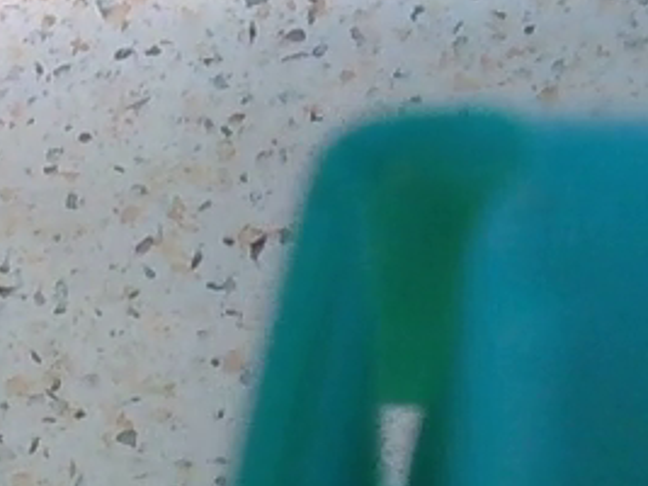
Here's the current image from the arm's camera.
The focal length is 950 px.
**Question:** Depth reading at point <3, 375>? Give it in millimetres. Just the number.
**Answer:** 135

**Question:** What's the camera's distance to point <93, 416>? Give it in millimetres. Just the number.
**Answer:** 131

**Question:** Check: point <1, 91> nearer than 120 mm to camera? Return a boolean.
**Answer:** false

